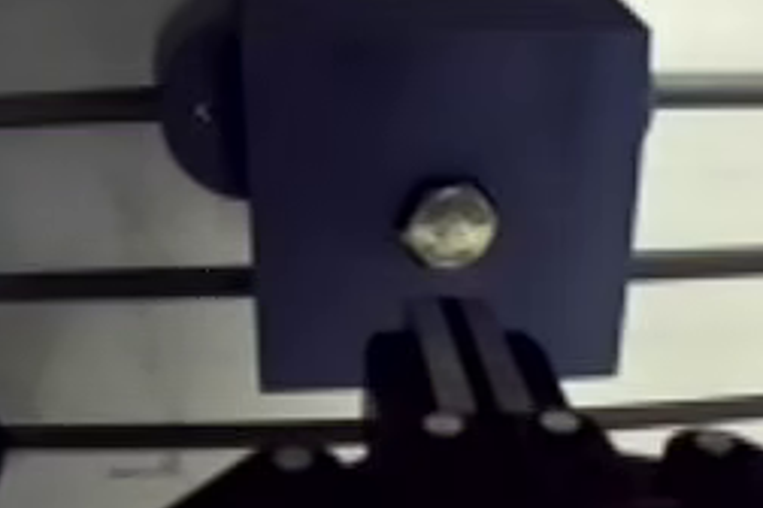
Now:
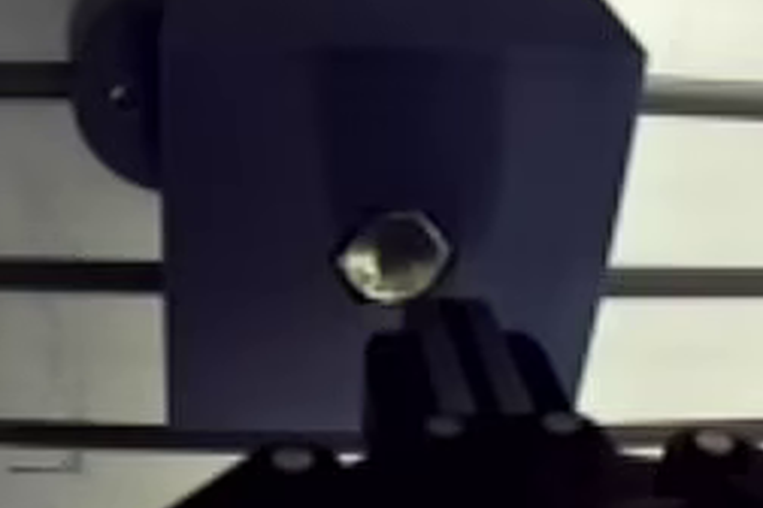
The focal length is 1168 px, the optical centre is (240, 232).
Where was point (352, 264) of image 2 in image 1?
[415, 236]
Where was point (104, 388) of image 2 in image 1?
[200, 388]
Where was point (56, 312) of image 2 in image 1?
[150, 320]
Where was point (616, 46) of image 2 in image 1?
[625, 27]
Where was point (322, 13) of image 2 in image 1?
[376, 19]
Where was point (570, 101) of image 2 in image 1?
[591, 79]
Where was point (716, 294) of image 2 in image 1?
[748, 273]
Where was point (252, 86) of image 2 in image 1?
[322, 80]
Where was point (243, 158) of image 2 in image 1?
[317, 144]
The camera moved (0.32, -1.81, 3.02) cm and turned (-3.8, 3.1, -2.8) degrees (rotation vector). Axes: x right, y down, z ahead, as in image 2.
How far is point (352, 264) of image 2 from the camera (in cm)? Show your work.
Match in image 1: (415, 236)
Lens distortion: small
With the camera's turn undone = (415, 236) rotated by (3.8, -3.1, 2.8) degrees = (353, 166)
Disparity in y = 166 − 264 = -98 px
Pixels from centre = 166 − 232 = -66 px
Depth = (focal length × move down − pixels from centre × move ahead) / disparity = (1168 × (-1.81) − (-66) × 3.02) / (-98) = (-2114.08 − (-199.32)) / (-98) = -1914.76 / (-98) = 19.5 cm
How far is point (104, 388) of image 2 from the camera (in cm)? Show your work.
Match in image 1: (200, 388)
Lens distortion: small
With the camera's turn undone = (200, 388) rotated by (3.8, -3.1, 2.8) degrees = (131, 306)
Disparity in y = 306 − 388 = -82 px
Pixels from centre = 306 − 232 = 74 px
Depth = (focal length × move down − pixels from centre × move ahead) / disparity = (1168 × (-1.81) − 74 × 3.02) / (-82) = (-2114.08 − 223.48) / (-82) = -2337.56 / (-82) = 28.5 cm
